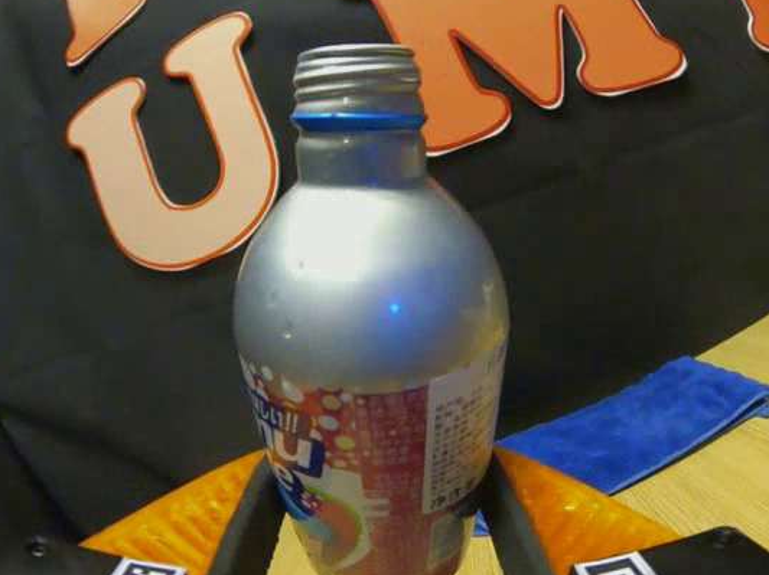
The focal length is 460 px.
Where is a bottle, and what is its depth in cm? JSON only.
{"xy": [368, 309], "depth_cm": 8.4}
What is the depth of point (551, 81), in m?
0.49
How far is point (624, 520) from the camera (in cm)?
8.2
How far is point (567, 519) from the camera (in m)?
0.09
